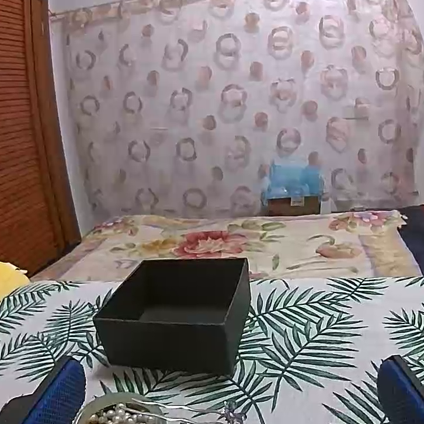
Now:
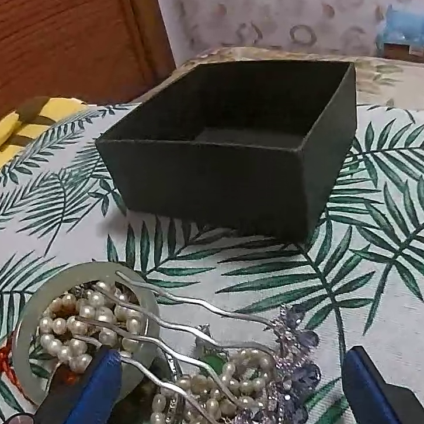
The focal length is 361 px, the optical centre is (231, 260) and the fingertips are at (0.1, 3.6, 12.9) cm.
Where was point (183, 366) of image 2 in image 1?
out of view
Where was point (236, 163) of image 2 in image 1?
[185, 335]
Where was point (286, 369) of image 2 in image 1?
out of view
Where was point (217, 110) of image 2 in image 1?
[154, 295]
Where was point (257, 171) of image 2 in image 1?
[198, 338]
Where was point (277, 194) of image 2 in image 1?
[210, 349]
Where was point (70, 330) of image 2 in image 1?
out of view
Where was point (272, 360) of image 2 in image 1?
out of view
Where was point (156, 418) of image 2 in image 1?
out of view
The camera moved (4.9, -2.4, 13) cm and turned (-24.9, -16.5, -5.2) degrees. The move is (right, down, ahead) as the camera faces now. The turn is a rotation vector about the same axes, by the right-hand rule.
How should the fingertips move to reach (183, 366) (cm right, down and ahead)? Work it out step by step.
Match in image 1: out of view, so can't triangulate
Depth ≈ 14.1 cm
Right of the camera ≈ -2.0 cm
Down from the camera ≈ 4.3 cm
From the fingertips = (right, down, depth) - fingertips = (-2.0, 4.3, 14.1) - (0.1, 3.6, 12.9) = (-2.1, 0.7, 1.2) cm
Between the fingers? maybe
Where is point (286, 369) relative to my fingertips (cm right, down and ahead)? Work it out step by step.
Match in image 1: out of view, so can't triangulate
Depth ≈ 12.4 cm
Right of the camera ≈ 2.0 cm
Down from the camera ≈ 3.9 cm
From the fingertips = (right, down, depth) - fingertips = (2.0, 3.9, 12.4) - (0.1, 3.6, 12.9) = (1.9, 0.3, -0.5) cm
Between the fingers? yes
